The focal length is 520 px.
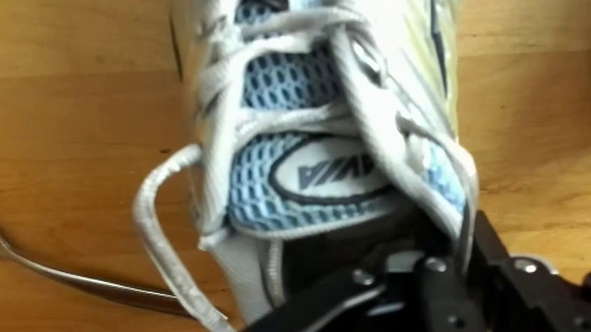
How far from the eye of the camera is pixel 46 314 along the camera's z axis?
1.186 feet

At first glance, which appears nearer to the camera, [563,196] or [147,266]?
[563,196]

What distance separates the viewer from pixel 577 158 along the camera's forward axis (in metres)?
0.291

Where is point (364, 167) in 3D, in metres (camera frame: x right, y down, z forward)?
(0.020, 0.000, 0.147)

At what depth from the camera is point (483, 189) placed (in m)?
0.303

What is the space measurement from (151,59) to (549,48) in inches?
8.32

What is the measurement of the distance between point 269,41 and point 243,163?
35mm

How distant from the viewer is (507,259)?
0.414 ft

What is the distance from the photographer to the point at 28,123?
0.307m

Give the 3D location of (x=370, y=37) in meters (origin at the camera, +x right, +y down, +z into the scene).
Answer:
(0.022, -0.037, 0.149)

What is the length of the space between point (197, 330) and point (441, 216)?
263mm

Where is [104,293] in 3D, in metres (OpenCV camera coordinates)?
(-0.122, 0.083, 0.347)

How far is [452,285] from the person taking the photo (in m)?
0.113

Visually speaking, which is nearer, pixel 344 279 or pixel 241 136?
pixel 344 279

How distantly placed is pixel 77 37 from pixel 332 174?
0.196 metres

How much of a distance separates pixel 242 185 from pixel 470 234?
2.54 inches

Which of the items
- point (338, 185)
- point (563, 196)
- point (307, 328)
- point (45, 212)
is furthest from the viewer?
point (45, 212)

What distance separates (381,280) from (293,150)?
48 millimetres

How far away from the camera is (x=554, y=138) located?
28.7 cm

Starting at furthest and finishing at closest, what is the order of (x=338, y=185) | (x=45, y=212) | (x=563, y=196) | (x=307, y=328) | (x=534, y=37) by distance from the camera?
(x=45, y=212)
(x=563, y=196)
(x=534, y=37)
(x=338, y=185)
(x=307, y=328)

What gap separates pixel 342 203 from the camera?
14.5 centimetres

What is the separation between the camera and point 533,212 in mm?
307

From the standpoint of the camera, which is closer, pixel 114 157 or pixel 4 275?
pixel 114 157
